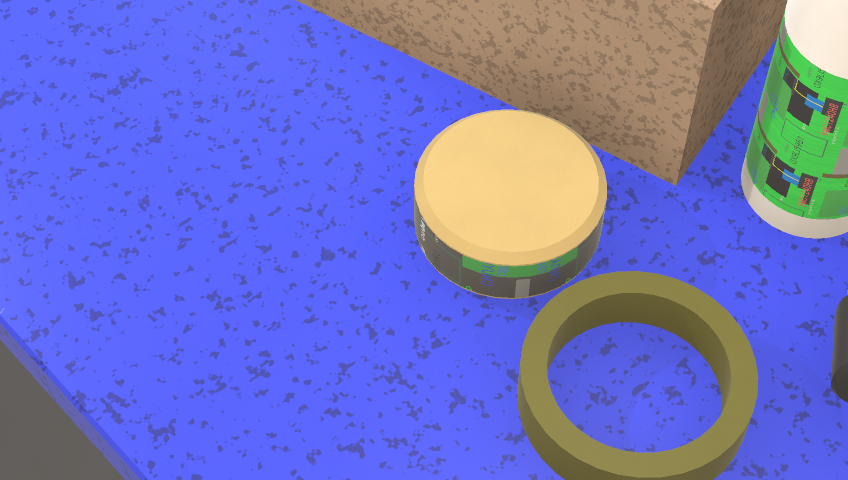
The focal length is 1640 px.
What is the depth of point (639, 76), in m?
0.720
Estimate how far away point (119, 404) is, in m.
0.697
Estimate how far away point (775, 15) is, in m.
0.783
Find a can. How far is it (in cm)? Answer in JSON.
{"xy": [509, 203], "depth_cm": 71.3}
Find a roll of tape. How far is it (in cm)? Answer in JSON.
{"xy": [652, 309], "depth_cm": 70.9}
